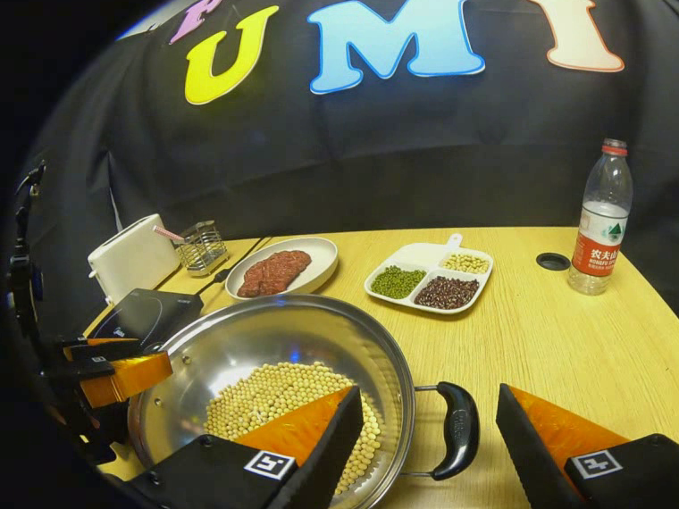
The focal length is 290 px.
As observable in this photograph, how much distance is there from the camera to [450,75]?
0.42 metres

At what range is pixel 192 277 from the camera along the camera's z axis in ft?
1.99

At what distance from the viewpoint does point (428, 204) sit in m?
0.56

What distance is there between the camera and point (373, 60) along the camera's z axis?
45.8 cm

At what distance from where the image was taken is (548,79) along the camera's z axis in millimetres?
341

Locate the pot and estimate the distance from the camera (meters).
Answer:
[259, 346], 0.310 meters

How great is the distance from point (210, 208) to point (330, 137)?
0.44m

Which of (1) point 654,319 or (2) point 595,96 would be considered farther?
(2) point 595,96

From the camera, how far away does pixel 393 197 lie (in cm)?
58.4

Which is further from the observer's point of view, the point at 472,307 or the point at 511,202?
the point at 511,202

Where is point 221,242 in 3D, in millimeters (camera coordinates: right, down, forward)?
(-287, -36, 644)

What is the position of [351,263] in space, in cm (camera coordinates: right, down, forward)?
(2.1, 1.9, 50.6)

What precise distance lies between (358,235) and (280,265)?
0.656 feet

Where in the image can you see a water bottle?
(599, 221)

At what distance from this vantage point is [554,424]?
0.229ft

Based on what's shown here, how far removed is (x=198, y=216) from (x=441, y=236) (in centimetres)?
72.0

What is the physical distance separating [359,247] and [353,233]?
87mm

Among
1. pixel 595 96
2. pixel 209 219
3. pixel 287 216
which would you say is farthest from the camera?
pixel 209 219

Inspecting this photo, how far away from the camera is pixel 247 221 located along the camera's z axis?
0.76m
